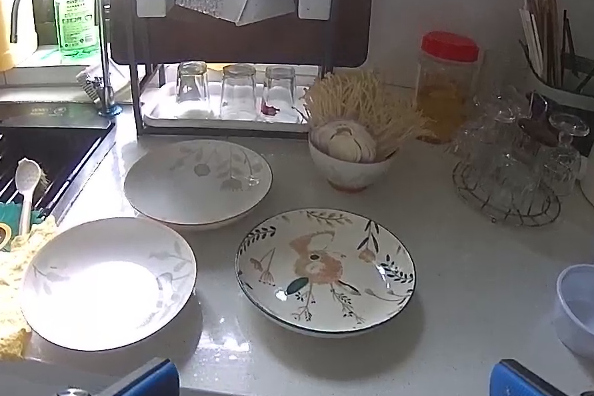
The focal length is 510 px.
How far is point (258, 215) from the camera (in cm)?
61.4
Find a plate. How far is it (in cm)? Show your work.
Pixel: (331, 273)
Edge pixels: (236, 267), (414, 278)
Apparent size = sqrt((414 - 236)^2 + (278 - 267)^2) = 178 px
Physical size: about 18.4 cm
Depth = focal length * physical size / apparent size = 510 * 18.4 / 178 = 52.7 cm
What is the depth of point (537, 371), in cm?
47.8
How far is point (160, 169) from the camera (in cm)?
64.0
